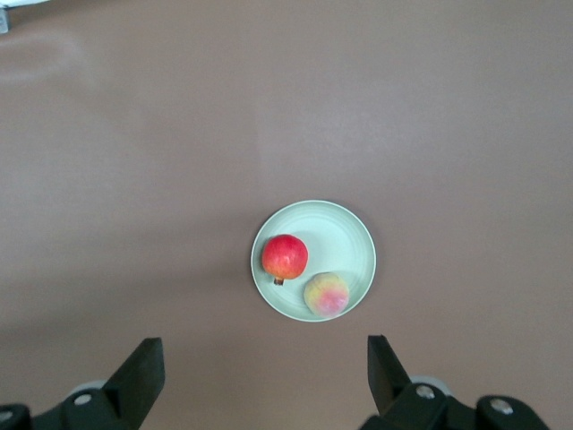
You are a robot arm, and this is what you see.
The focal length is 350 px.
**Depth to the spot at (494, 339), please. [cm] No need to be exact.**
I'd say 65 cm.

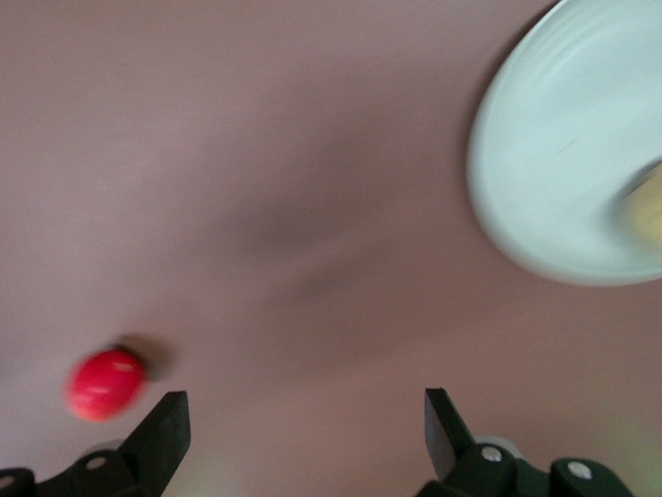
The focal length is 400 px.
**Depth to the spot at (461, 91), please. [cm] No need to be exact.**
I'd say 29 cm.

